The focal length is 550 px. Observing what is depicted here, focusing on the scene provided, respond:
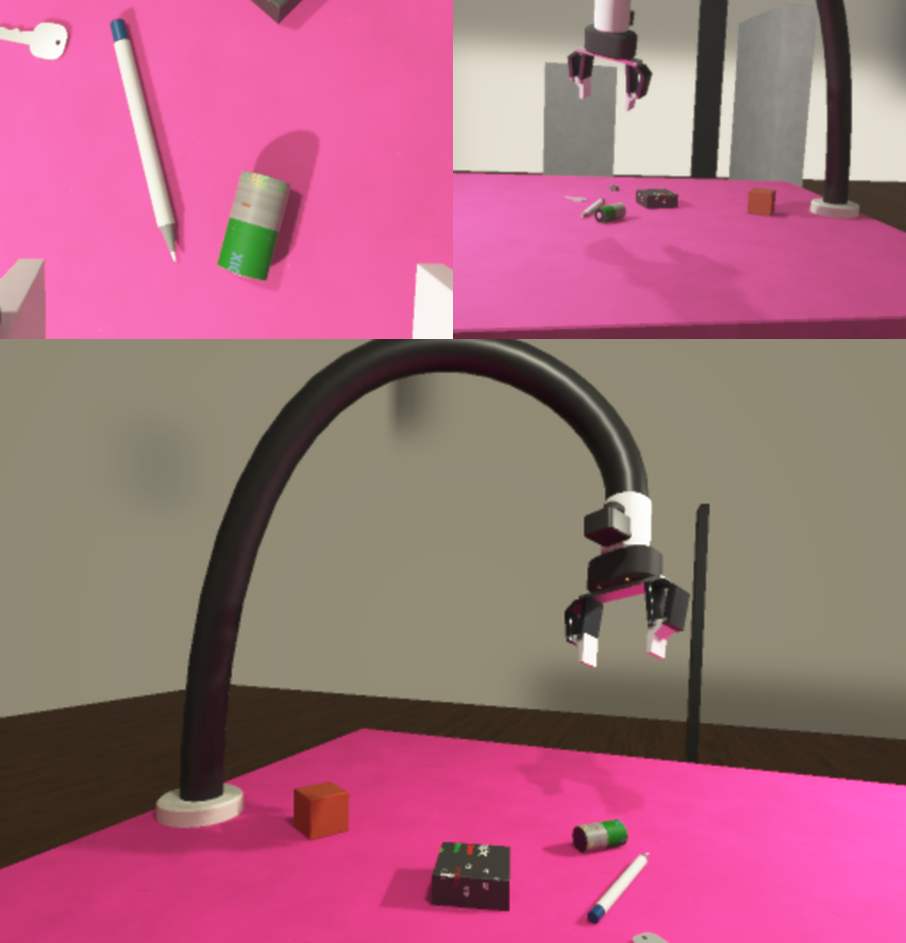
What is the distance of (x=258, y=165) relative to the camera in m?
0.310

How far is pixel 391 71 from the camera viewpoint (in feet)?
1.019

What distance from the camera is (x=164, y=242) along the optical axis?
30.9 centimetres

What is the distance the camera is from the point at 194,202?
1.017 ft

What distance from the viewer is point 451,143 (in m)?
0.306

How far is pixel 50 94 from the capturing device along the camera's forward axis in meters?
0.320

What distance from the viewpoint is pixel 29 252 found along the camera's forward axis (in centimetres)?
31.2

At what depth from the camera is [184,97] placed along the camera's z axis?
0.316 m
